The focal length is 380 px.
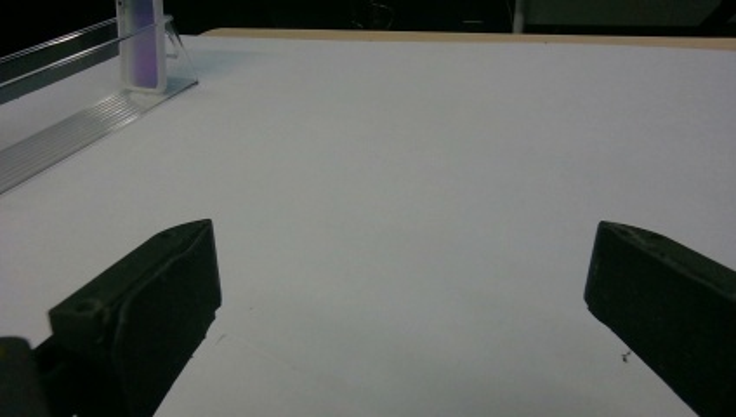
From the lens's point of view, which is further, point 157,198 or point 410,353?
point 157,198

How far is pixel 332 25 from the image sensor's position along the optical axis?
1.691m

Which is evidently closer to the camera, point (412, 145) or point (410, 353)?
point (410, 353)

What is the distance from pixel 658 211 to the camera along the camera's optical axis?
0.199 metres

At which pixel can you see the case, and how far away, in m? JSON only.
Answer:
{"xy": [144, 42], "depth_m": 0.409}

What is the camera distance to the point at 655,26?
1.402 m

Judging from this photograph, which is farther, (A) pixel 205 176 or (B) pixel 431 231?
(A) pixel 205 176

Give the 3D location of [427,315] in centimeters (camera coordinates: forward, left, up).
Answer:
(17.3, -2.8, -4.9)

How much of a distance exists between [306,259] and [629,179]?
7.59 inches

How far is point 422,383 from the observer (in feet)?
0.494

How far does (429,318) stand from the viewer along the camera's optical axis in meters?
0.171

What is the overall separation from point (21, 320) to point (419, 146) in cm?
26.0

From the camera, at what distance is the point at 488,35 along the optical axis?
1.561 ft

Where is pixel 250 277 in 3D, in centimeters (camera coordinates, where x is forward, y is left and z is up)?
(20.6, 6.4, -3.8)

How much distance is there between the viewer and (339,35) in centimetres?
56.2

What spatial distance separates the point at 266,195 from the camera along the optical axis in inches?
10.21

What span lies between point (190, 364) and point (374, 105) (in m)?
0.247

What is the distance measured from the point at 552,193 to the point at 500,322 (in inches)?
3.71

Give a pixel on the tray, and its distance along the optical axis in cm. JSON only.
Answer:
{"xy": [70, 131], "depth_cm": 38.8}
